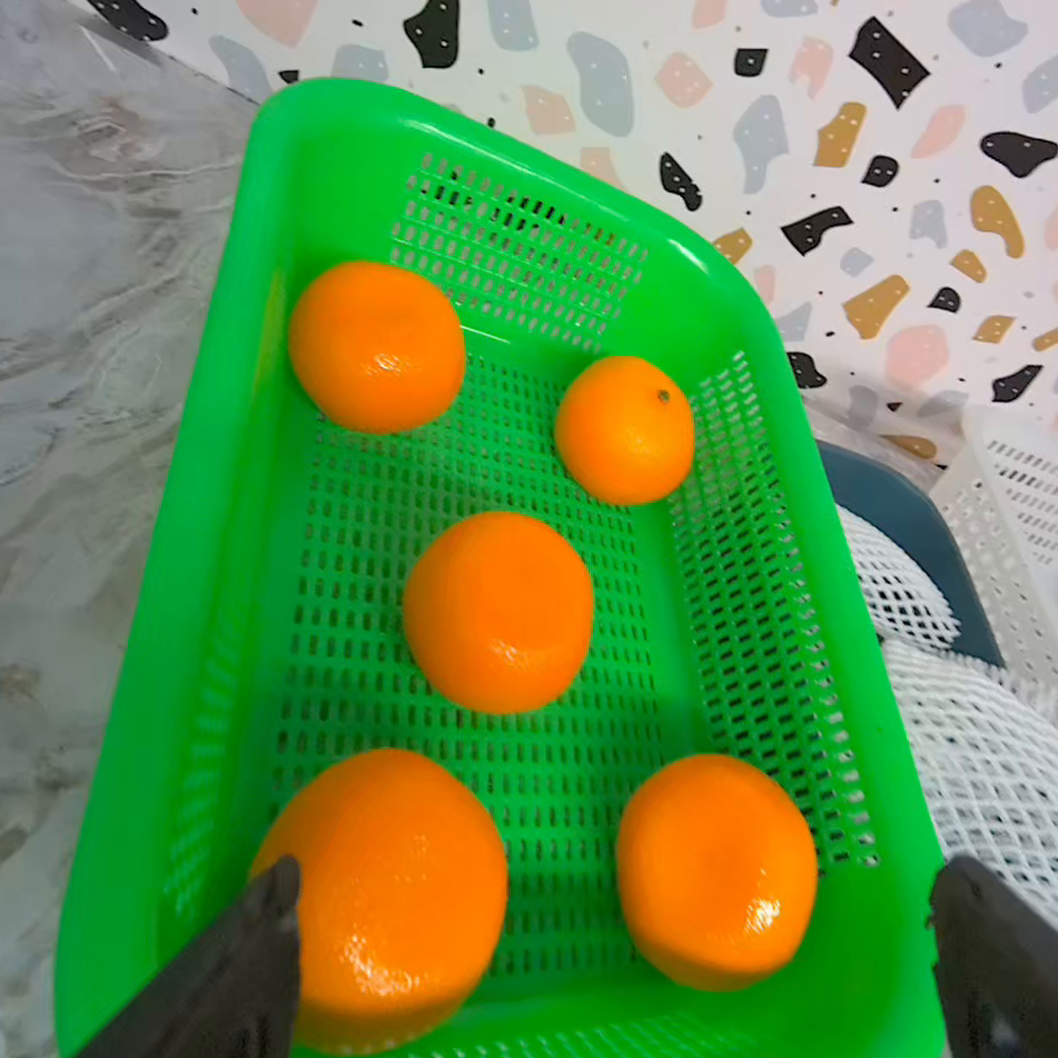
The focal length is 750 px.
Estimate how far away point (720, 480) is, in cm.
38.3
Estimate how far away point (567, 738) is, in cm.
32.1
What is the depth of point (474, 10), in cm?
40.6
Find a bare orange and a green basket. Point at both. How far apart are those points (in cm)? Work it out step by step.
Bare orange: pixel (393, 838), depth ≈ 21.3 cm
Green basket: pixel (274, 676), depth ≈ 27.2 cm
Offset across the image ≈ 6.7 cm
Depth offset = 27.2 - 21.3 = 5.9 cm
Total distance = √(offset across the image² + depth offset²) = √(6.7² + 5.9²) = 8.9 cm
